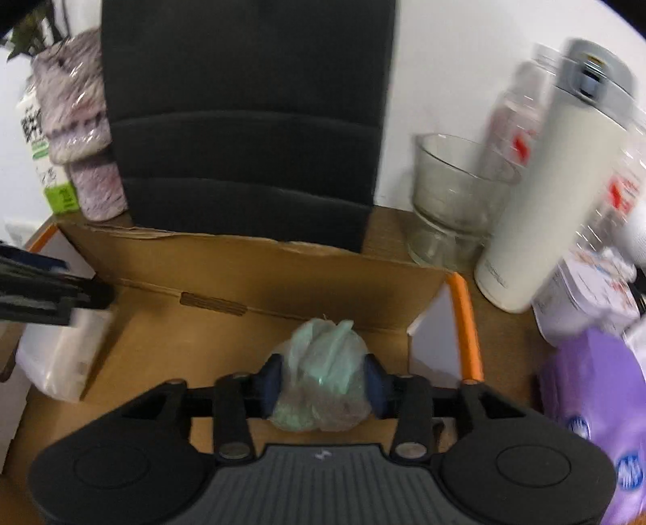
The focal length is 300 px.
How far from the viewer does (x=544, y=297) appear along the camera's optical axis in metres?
0.215

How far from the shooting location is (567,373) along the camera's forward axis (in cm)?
14.6

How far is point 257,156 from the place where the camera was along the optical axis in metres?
0.202

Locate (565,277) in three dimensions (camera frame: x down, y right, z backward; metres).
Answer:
(-0.011, 0.196, -0.187)

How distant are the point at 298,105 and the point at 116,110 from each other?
176 mm

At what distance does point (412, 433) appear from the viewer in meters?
0.063

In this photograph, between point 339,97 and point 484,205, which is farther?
point 484,205

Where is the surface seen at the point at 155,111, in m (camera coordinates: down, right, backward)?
(-0.147, -0.139, -0.185)

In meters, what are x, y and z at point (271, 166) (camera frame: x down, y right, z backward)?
(-0.091, -0.040, -0.206)

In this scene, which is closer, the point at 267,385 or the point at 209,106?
the point at 267,385

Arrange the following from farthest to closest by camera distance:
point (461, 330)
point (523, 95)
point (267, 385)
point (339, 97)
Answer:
point (523, 95)
point (339, 97)
point (461, 330)
point (267, 385)

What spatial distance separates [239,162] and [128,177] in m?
0.136

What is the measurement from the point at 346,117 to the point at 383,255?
0.138 m

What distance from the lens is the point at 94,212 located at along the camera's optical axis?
0.279 metres

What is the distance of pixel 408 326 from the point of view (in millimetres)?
203

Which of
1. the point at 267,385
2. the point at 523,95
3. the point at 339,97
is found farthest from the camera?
the point at 523,95

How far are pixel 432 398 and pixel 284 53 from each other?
20.0cm

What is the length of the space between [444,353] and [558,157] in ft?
0.486

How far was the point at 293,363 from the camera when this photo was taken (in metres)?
0.131

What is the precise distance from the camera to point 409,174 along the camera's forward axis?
293mm

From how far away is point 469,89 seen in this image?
0.696 ft

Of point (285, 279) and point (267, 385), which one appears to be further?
point (285, 279)

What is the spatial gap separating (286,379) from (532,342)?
0.214 metres
